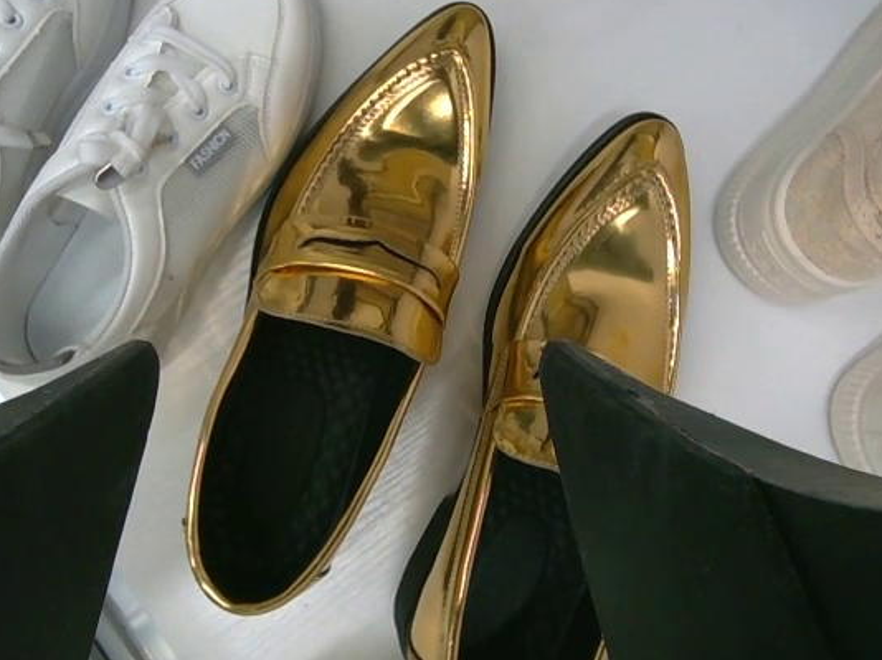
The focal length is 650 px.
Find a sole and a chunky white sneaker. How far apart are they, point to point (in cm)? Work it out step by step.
Sole: pixel (753, 235), depth ≈ 31.7 cm
Chunky white sneaker: pixel (192, 117), depth ≈ 28.7 cm
Offset across the image ≈ 27.3 cm
Depth offset = 31.7 - 28.7 = 3.0 cm
Total distance = √(offset across the image² + depth offset²) = √(27.3² + 3.0²) = 27.5 cm
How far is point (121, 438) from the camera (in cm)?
12.8
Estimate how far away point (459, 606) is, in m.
0.239
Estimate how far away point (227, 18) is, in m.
0.301
